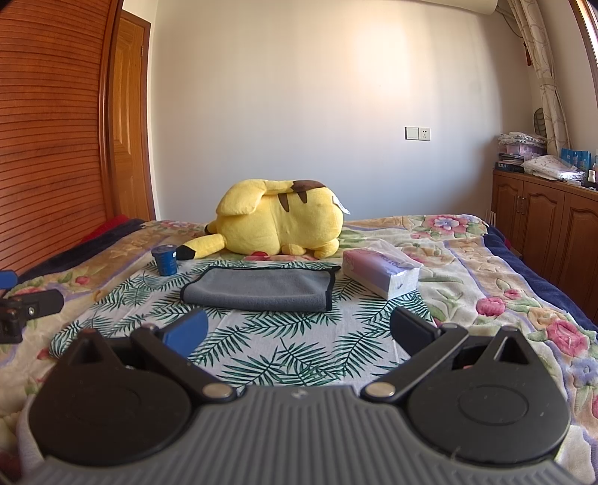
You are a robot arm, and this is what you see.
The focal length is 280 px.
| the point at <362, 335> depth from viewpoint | 1.3 ft |
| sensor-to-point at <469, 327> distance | 1.4 ft |
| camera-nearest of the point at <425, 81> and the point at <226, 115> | the point at <425, 81> |
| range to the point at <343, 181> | 5.7 ft |
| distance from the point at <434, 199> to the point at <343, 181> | 2.1 ft |
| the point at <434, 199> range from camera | 5.5 ft |
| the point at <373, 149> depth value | 5.4 ft |
